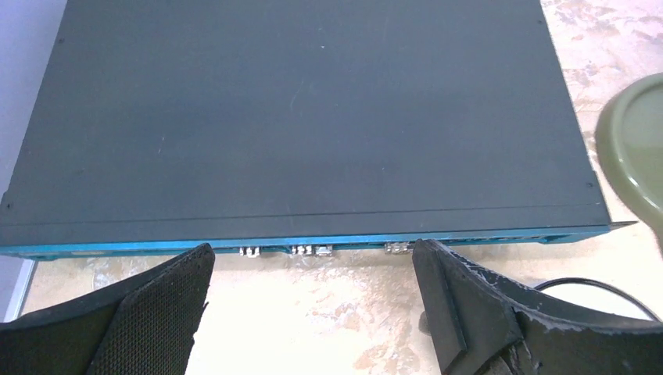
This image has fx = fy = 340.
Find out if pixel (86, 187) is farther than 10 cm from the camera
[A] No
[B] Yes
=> [B]
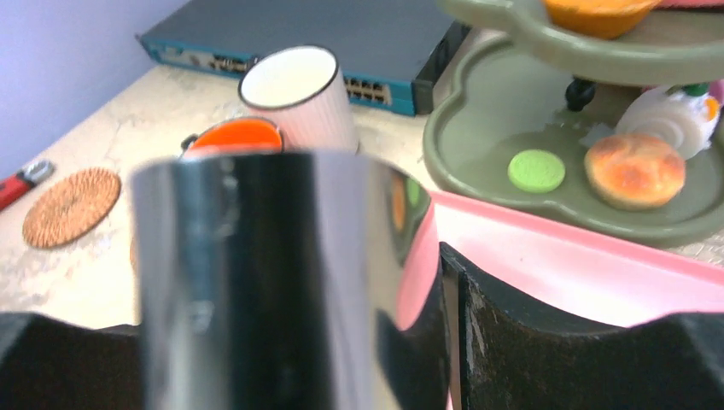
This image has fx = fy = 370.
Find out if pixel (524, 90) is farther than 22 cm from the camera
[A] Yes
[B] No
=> [A]
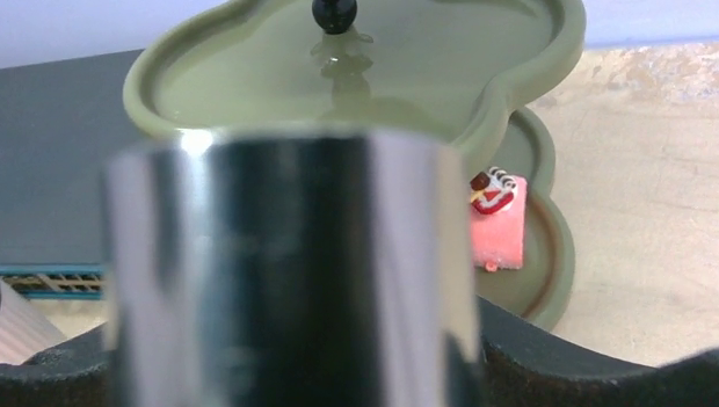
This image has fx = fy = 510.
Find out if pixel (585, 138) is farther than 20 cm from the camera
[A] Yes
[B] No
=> [A]
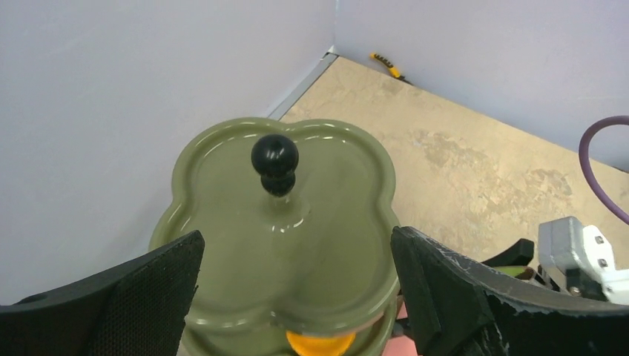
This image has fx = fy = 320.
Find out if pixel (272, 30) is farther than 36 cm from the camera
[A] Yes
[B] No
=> [A]
